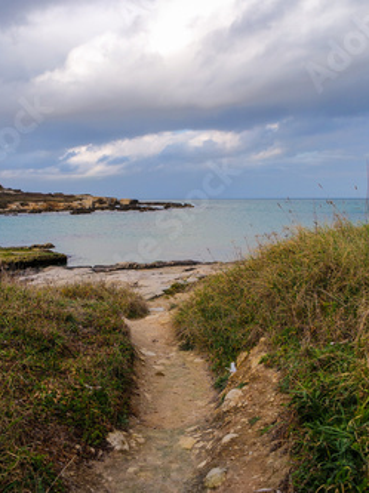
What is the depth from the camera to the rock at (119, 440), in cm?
384.0
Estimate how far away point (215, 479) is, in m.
3.143
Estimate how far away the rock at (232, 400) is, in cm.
423.4
